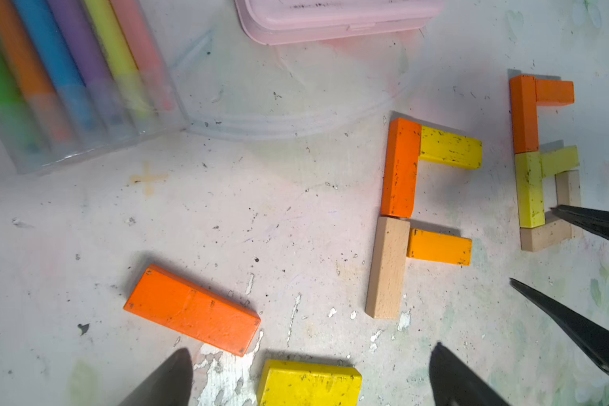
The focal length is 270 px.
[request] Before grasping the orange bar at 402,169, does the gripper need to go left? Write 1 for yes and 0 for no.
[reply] 0
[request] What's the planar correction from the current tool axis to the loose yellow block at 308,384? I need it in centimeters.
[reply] left by 0.2 centimeters, then down by 13.8 centimeters
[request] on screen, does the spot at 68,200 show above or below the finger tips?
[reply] above
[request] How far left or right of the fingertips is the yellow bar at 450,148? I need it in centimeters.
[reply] right by 14.6 centimeters
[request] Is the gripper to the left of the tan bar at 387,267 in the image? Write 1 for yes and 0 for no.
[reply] 1
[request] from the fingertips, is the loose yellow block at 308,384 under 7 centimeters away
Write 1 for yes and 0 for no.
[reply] 0
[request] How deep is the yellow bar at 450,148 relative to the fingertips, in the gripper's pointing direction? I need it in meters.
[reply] 0.207 meters
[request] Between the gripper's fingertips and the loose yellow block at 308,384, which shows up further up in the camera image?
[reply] the gripper's fingertips
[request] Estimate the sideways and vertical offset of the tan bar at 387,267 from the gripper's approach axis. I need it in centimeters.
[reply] right by 7.2 centimeters, then down by 7.7 centimeters
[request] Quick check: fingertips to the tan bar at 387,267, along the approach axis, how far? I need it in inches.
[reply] 5.2 inches
